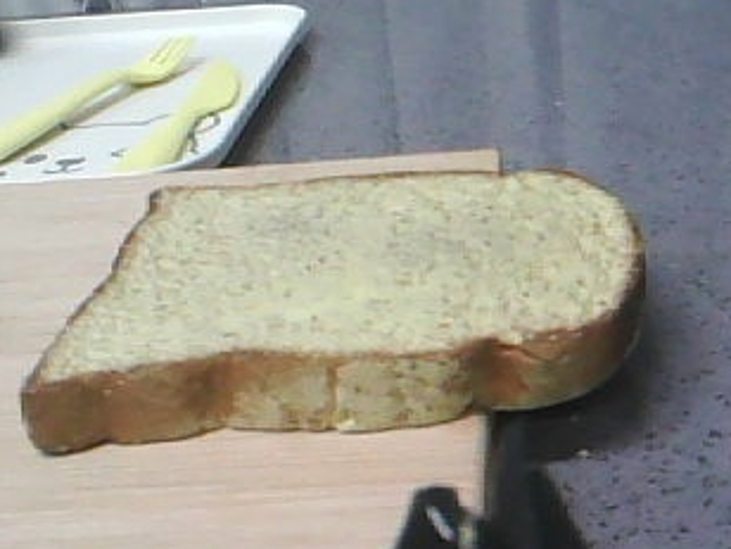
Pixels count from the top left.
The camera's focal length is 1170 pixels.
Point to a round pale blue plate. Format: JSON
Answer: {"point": null}
How far is the point at (388, 148) from the bread at (350, 300) in centimetres? Format: JSON
Answer: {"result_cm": 20}
Next: the point at (202, 160) or the point at (354, 497), which is closer to the camera? Format: JSON
Answer: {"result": "point at (354, 497)"}
